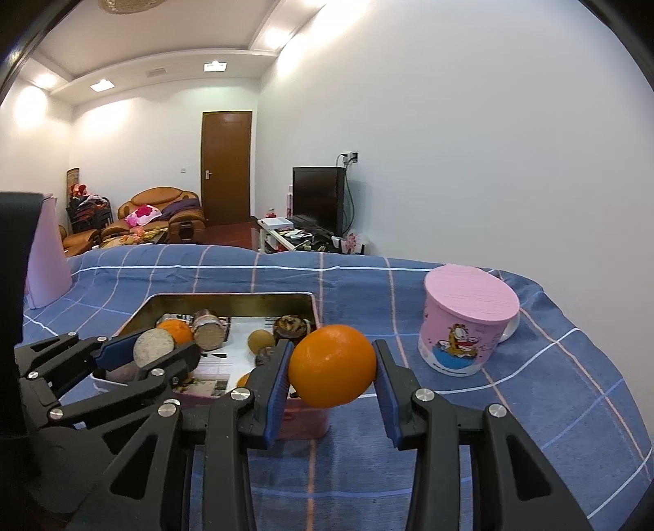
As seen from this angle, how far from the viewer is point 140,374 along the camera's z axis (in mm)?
94

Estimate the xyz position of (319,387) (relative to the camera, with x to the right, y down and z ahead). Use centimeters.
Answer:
(-0.4, 4.2, 9.3)

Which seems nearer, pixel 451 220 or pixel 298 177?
pixel 451 220

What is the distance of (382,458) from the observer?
143mm

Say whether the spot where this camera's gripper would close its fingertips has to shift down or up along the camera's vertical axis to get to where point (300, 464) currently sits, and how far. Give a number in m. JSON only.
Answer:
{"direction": "down", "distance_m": 0.089}

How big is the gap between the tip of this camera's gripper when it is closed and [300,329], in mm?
132

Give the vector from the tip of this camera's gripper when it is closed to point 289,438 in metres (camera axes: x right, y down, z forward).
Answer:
(-0.031, 0.079, 0.028)

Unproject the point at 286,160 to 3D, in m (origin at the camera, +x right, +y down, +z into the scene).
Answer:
(-0.498, -1.377, 2.589)

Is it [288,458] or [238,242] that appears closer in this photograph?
[288,458]

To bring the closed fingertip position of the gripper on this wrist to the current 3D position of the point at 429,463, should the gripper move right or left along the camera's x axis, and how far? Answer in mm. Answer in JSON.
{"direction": "right", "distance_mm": 23}

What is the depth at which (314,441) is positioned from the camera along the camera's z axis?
15.8 cm

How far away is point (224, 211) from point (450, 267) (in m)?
4.37

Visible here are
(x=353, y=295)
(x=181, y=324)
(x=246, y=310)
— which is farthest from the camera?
(x=353, y=295)

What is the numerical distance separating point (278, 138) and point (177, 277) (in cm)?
301.7

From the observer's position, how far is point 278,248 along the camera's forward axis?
6.684 feet

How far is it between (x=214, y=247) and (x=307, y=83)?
2.43m

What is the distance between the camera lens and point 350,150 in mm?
1538

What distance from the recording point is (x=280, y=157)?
2.73 metres

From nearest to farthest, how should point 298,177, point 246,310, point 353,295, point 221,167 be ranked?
point 246,310
point 353,295
point 298,177
point 221,167

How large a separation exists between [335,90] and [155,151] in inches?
128.71

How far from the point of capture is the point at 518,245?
72.1cm

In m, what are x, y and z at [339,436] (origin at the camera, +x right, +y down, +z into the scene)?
(0.007, 0.116, 0.163)

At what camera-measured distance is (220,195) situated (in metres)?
3.84

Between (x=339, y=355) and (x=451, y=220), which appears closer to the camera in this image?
(x=339, y=355)

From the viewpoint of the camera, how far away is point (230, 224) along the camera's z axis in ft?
13.48

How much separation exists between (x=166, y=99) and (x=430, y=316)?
4.79 meters

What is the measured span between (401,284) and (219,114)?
4.53 meters
